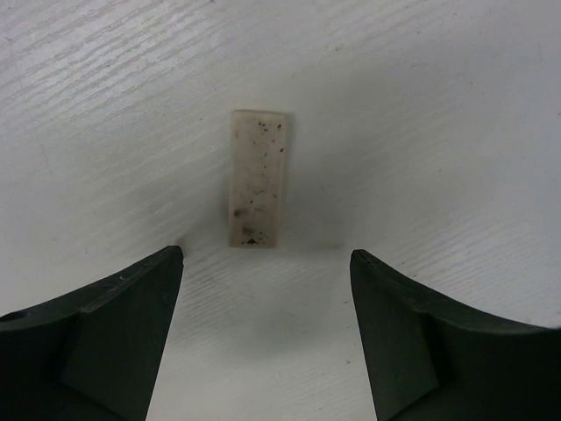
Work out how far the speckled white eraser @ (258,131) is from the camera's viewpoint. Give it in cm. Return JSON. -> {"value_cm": 12.4}
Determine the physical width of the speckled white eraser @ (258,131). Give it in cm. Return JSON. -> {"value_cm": 1.9}
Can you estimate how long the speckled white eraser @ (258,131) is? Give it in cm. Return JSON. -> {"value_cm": 5.3}
